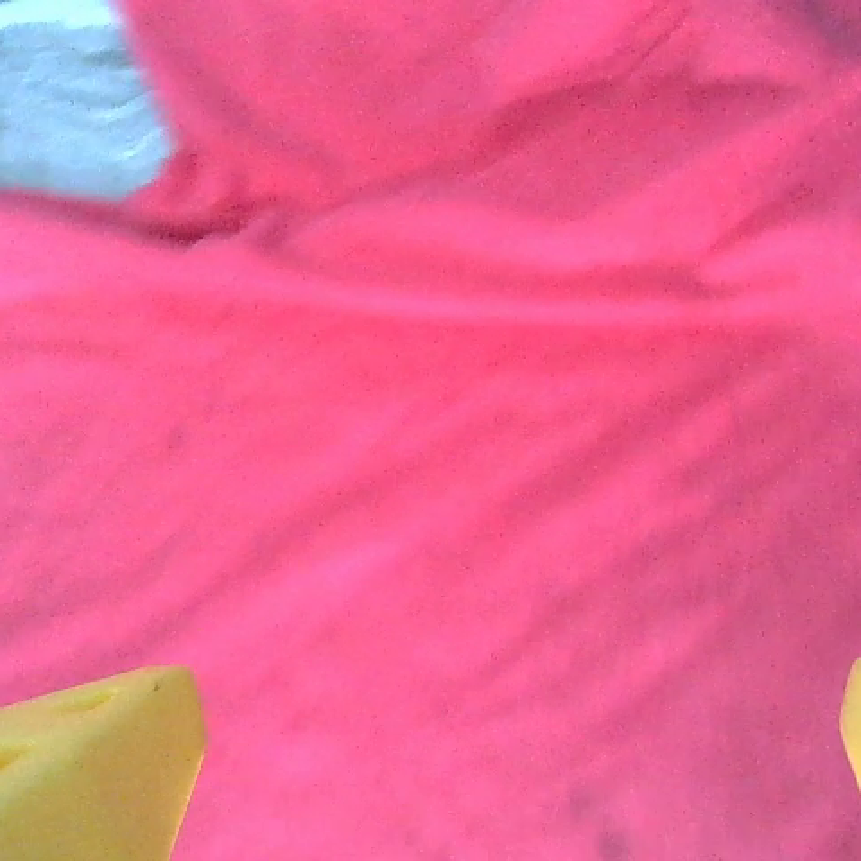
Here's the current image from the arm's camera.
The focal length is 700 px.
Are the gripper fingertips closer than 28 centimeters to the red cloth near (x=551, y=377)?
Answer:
Yes
